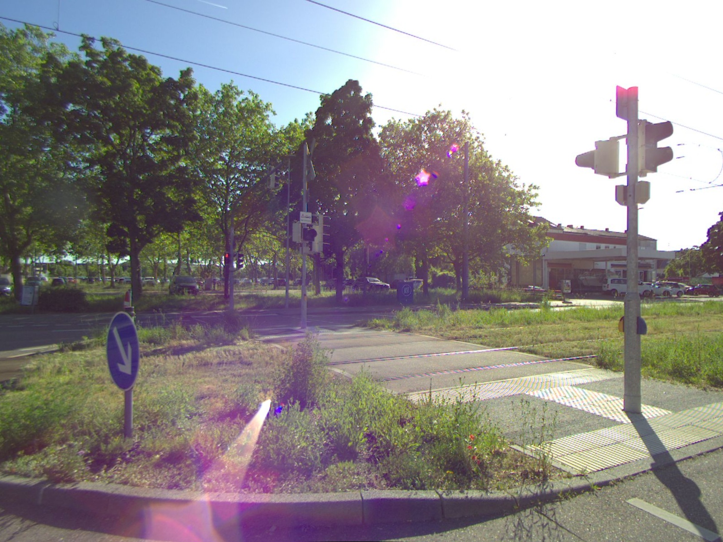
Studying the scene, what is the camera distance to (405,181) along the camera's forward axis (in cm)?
3407

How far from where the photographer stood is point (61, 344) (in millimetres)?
9095

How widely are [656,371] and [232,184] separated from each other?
3096 cm

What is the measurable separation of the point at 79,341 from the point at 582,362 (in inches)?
398

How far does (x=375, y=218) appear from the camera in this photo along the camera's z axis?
26763mm

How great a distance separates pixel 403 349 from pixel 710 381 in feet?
16.2

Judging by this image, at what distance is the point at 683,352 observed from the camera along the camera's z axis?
7510 millimetres

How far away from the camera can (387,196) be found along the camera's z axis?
2896cm

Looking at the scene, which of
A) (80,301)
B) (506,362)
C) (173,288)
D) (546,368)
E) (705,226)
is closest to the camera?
(546,368)

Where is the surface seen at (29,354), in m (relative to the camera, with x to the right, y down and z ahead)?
(-6.17, 1.49, 8.25)

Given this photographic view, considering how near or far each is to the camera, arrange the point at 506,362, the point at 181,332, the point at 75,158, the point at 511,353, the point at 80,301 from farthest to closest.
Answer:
the point at 75,158 > the point at 80,301 > the point at 181,332 > the point at 511,353 > the point at 506,362

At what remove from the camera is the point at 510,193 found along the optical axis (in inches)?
1559

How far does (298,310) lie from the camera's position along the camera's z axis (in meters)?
23.5

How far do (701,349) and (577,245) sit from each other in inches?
2244

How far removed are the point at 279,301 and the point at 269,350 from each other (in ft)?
61.6

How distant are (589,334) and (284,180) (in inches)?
951

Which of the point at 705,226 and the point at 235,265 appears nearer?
the point at 235,265

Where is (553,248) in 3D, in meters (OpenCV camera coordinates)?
(24.85, -2.77, 57.57)

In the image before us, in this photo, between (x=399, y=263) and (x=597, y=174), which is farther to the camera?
(x=399, y=263)

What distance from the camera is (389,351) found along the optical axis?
345 inches

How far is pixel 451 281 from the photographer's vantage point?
50980 millimetres

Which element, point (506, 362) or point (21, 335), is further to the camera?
point (21, 335)

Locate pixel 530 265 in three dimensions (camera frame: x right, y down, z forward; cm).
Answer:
(1600, -46, 4218)
